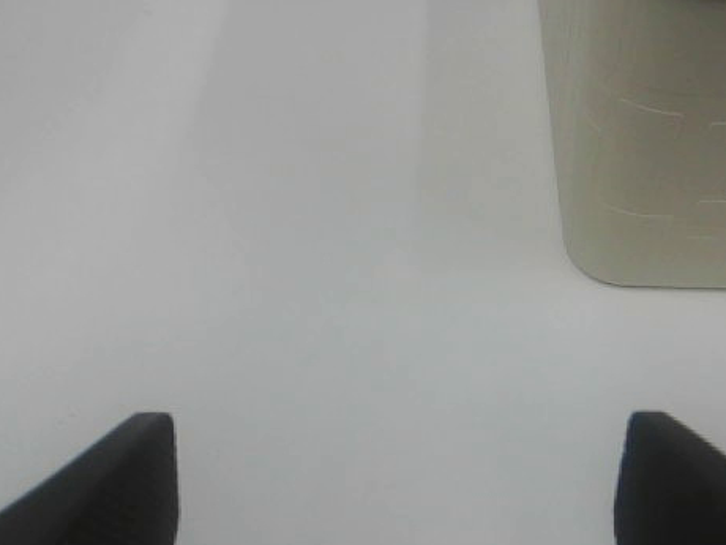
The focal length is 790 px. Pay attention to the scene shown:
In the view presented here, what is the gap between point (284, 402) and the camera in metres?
0.41

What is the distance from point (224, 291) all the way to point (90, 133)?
6.75 inches

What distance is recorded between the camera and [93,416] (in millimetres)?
410

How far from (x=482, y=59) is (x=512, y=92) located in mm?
43

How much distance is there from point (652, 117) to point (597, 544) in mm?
191

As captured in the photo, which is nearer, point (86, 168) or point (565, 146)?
point (565, 146)

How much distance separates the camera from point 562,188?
444 millimetres

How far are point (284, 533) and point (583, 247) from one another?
21.6cm

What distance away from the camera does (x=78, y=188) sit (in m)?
0.51

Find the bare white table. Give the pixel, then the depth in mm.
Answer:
[288, 228], 482 mm

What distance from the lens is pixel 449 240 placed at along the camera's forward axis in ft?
1.54

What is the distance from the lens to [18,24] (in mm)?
623

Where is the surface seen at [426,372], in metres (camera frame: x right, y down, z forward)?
(0.034, 0.052, 0.415)

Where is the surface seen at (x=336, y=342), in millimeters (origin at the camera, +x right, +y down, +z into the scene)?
(-14, 38, 430)

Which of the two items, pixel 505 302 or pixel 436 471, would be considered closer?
pixel 436 471

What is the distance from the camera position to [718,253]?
1.338ft

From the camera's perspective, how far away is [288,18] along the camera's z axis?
2.024 feet

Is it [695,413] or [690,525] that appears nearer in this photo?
[690,525]
